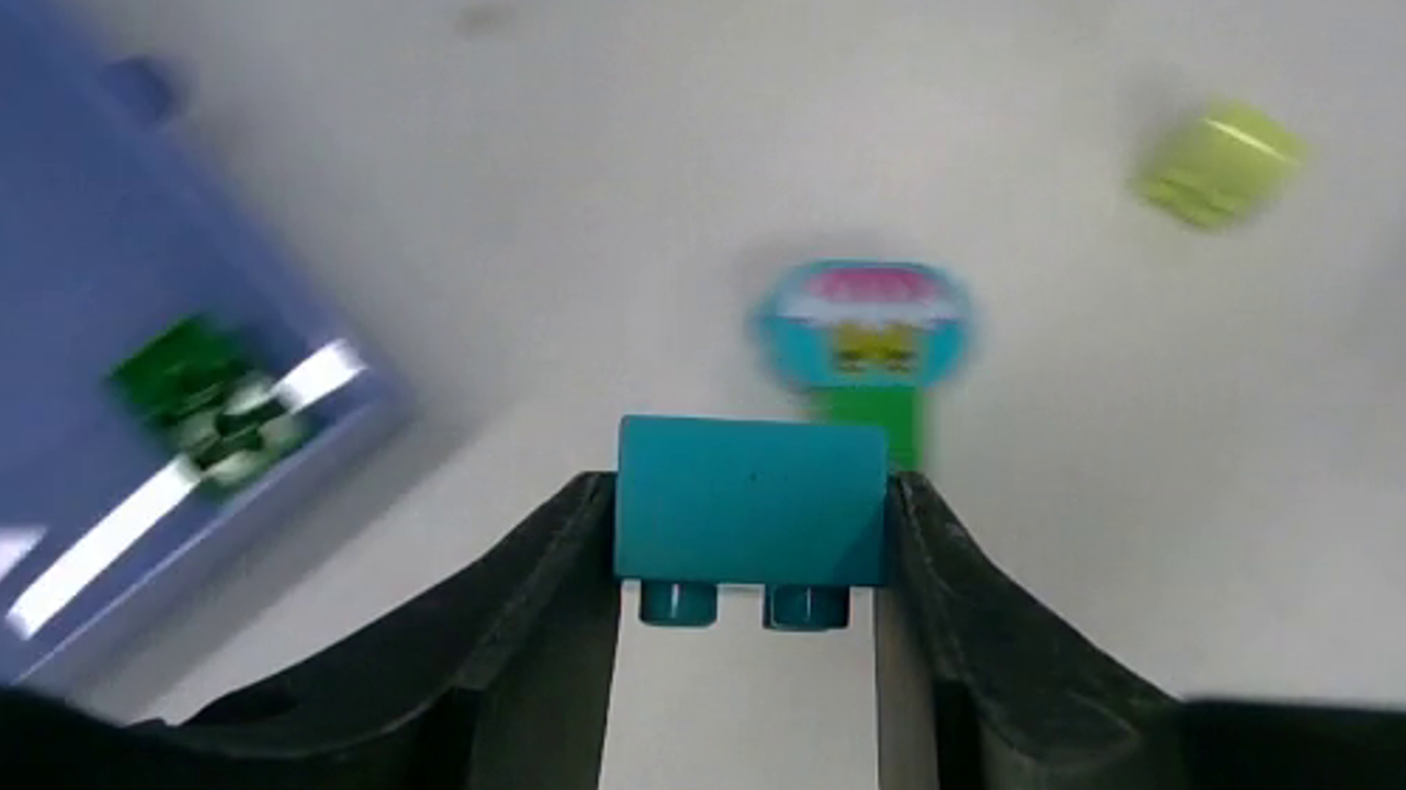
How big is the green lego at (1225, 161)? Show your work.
Physical size ≈ 4.5 cm
Edges: (1180, 217), (1263, 117)
Size in pixels = √((1263 - 1180)² + (217 - 117)²) = 130 px
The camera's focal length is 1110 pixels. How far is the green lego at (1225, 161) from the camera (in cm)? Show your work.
Distance from the camera = focal length × physical size / size in pixels = 1110 × 4.5 / 130 = 38.4 cm
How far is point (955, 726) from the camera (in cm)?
7.1
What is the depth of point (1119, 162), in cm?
39.5
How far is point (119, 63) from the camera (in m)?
0.332
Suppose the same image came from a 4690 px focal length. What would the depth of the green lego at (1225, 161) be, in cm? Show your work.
Distance from the camera = focal length × physical size / size in pixels = 4690 × 4.5 / 130 = 162.3 cm
